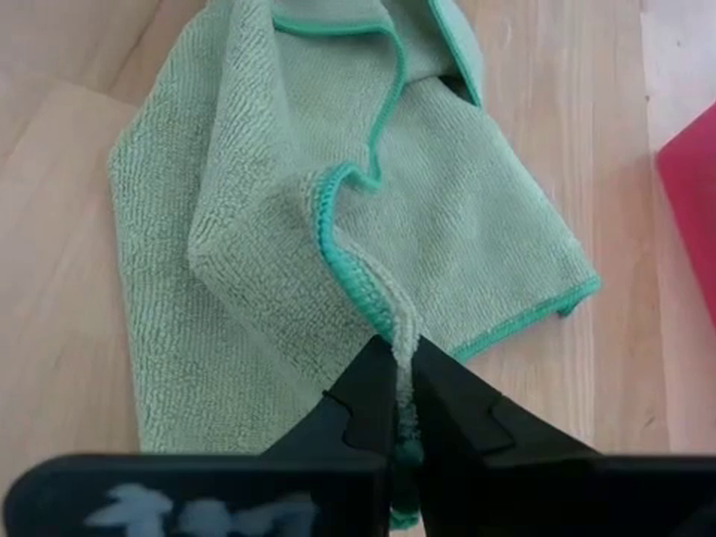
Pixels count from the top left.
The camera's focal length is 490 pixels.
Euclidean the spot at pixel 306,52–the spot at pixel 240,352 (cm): 14.5
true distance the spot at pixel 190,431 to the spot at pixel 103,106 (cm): 14.2
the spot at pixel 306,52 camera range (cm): 23.0
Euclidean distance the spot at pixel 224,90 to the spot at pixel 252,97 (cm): 1.2
